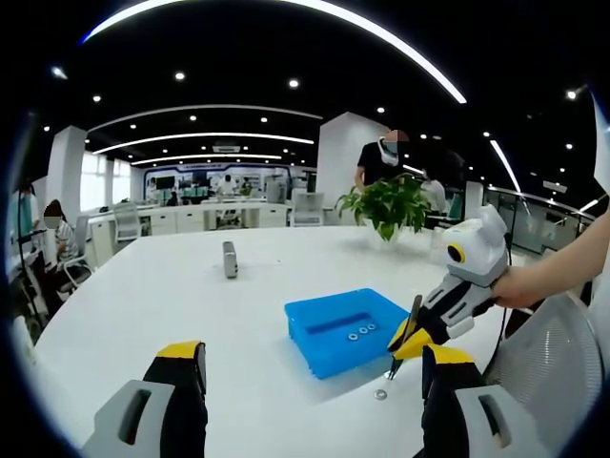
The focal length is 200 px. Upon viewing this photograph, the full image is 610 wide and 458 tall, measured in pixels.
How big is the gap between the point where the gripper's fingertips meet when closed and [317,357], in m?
0.102

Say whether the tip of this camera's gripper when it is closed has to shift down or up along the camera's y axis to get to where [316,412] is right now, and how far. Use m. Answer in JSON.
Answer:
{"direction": "down", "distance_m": 0.118}

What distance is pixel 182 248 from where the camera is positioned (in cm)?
66.7

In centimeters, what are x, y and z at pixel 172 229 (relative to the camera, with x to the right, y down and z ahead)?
(-186.8, -25.5, 209.7)

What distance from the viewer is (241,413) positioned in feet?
0.494

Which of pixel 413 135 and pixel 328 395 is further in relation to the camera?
pixel 413 135

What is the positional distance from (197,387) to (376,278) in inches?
20.69

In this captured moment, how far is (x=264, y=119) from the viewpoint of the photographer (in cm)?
358.0

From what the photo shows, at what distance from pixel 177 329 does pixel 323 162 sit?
3.836 m

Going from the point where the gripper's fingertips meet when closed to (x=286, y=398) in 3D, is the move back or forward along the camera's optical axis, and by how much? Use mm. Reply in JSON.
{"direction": "forward", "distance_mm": 66}

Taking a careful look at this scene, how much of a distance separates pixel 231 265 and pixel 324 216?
9.525 feet

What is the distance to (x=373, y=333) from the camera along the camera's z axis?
306 mm

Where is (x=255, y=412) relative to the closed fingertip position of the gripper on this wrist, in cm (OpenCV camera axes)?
(-6.9, 11.7, 4.0)

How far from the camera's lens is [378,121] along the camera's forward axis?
3176 millimetres

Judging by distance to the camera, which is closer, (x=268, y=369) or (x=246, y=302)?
(x=268, y=369)

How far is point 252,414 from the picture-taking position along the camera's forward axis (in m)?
0.152

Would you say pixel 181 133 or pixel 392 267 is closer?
pixel 392 267

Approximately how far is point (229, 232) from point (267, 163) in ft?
14.885

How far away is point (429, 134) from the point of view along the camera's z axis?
123.06 inches

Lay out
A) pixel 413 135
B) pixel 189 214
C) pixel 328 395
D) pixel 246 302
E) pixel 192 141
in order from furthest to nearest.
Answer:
pixel 192 141, pixel 413 135, pixel 189 214, pixel 246 302, pixel 328 395

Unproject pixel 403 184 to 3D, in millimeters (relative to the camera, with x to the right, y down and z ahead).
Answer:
(345, -256, 718)

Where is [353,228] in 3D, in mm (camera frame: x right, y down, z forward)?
(238, -136, 1303)

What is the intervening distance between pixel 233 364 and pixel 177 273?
0.376 m

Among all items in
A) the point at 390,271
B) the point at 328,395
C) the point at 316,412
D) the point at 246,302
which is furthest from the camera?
the point at 390,271

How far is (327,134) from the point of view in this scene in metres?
3.462

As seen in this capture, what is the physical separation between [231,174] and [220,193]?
593 millimetres

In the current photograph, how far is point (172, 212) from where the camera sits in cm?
206.3
